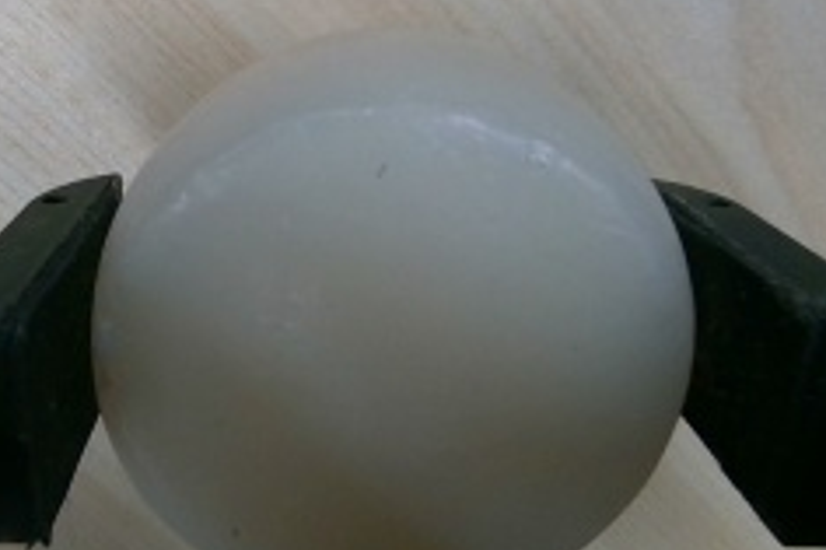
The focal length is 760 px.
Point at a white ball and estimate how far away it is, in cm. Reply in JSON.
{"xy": [397, 299], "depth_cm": 7.3}
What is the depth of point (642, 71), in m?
0.129
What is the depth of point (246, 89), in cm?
7.8
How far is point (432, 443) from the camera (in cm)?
7.6
